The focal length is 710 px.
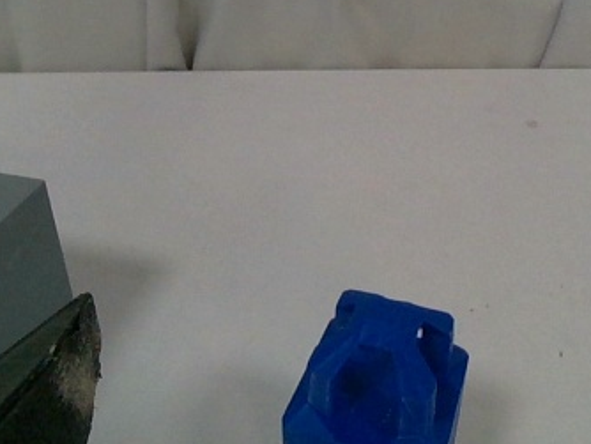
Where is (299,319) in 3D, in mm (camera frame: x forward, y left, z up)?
(348, -3, -47)

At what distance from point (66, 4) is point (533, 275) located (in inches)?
15.53

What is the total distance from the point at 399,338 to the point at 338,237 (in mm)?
204

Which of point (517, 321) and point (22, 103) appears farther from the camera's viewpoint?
point (22, 103)

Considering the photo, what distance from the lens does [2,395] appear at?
7.8cm

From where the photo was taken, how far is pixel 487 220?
1.353 ft

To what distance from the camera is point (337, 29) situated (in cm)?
54.9

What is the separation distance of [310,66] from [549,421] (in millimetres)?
363

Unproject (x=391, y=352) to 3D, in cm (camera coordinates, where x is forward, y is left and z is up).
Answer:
(19.6, -2.7, -3.6)

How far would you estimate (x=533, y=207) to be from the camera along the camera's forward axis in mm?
421

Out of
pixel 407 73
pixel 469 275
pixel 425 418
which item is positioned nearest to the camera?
pixel 425 418

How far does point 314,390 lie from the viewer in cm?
20.8

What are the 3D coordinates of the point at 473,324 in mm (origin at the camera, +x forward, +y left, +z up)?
(344, -86, -49)

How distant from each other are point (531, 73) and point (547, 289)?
265mm

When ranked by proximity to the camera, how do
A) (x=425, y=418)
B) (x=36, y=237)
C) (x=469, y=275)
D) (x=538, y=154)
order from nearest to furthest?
(x=425, y=418) → (x=36, y=237) → (x=469, y=275) → (x=538, y=154)

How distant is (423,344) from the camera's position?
0.204 metres

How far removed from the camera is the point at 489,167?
456mm

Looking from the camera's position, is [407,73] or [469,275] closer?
[469,275]

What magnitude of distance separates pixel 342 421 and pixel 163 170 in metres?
0.282

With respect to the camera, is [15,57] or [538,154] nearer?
[538,154]

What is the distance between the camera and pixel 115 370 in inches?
12.76

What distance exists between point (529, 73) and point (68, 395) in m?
0.545

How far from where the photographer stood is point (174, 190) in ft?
1.441
